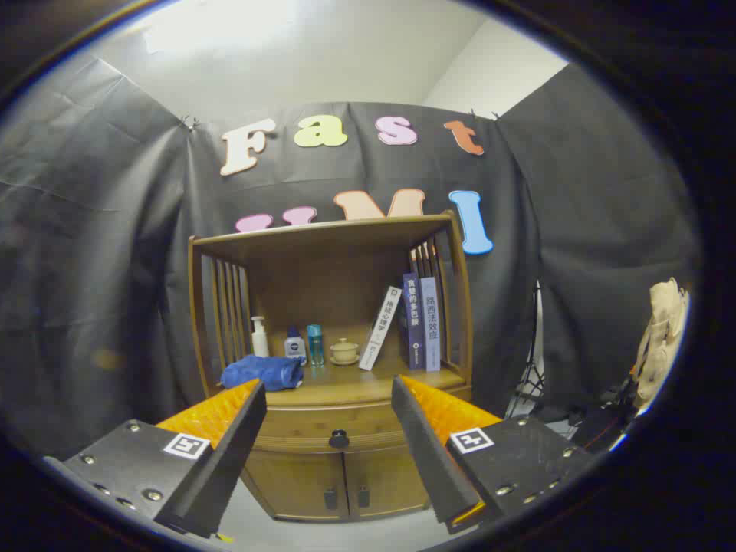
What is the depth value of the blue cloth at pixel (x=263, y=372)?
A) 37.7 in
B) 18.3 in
B
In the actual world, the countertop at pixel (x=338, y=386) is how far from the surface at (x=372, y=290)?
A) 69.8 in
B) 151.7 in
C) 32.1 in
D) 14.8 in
D
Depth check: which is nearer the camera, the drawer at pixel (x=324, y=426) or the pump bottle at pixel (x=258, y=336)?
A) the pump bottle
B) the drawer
B
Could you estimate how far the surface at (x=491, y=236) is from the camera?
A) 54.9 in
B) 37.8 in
B
